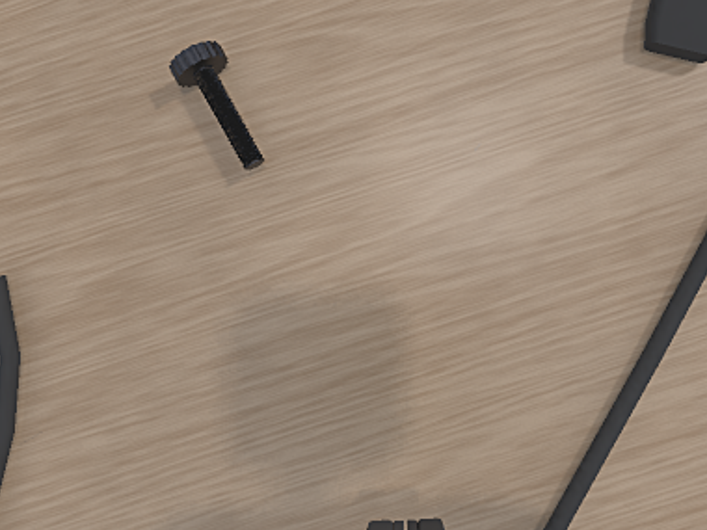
What distance separates the spot at pixel column 382, row 145 from the bolt at column 205, row 73?
Options: 9.1 cm | 1.4 cm | 2.6 cm | 4.9 cm
4.9 cm

In the actual world, the spot at pixel column 226, row 172 is how far from the spot at pixel column 296, row 49?
Options: 8.6 cm | 5.7 cm | 3.8 cm
3.8 cm

Distance of the bolt at column 205, row 73 from the lens?
Options: 39.6 cm | 26.2 cm | 17.3 cm
17.3 cm

quick q: the spot at pixel column 382, row 145 under 9 cm from the cam?
Options: No | Yes
No

Where along the depth axis is the spot at pixel column 665, row 359, counting from the camera?
Options: 8.2 cm | 17.4 cm
17.4 cm

How far from the camera would you say the spot at pixel column 624, row 417 is?
Options: 24.1 cm | 17.0 cm
17.0 cm

What is the direct line distance between the spot at pixel column 665, row 359 and the spot at pixel column 592, row 86?
Options: 7.6 cm | 2.8 cm | 4.6 cm
7.6 cm

